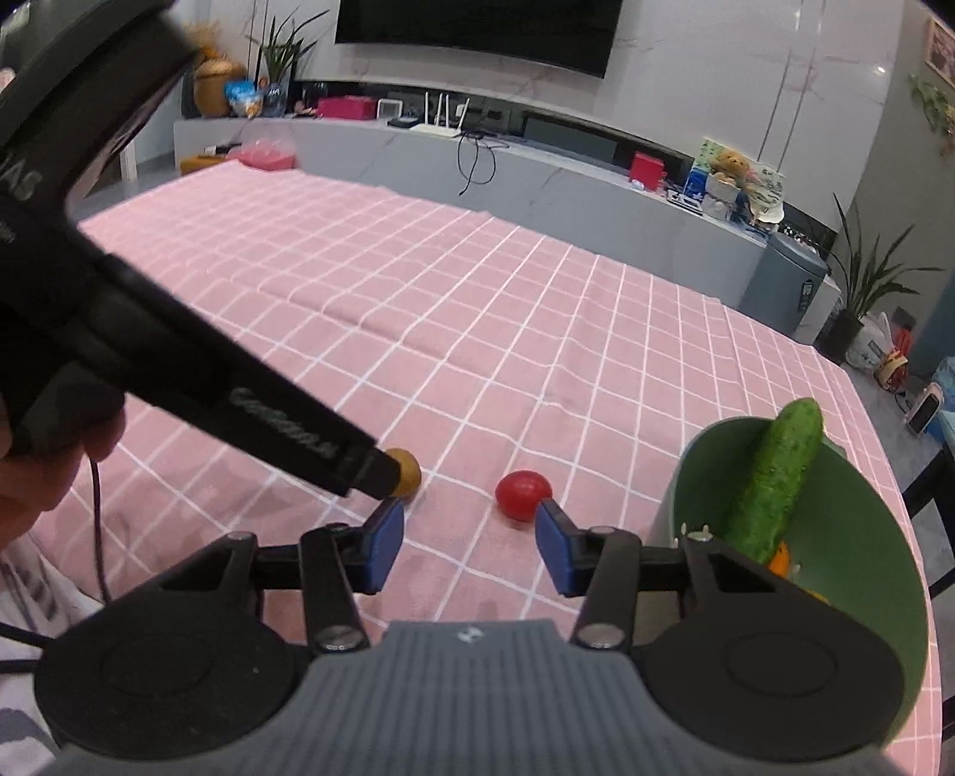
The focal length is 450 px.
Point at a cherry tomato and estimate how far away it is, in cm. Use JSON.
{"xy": [518, 494], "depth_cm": 23.2}
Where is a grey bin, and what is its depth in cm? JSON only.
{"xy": [791, 270], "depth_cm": 116.6}
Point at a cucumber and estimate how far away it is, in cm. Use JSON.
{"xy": [757, 521], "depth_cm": 18.0}
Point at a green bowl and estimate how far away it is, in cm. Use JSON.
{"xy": [840, 507], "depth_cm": 20.4}
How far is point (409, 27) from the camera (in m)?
1.376
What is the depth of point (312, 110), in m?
1.744
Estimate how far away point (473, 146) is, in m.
1.517
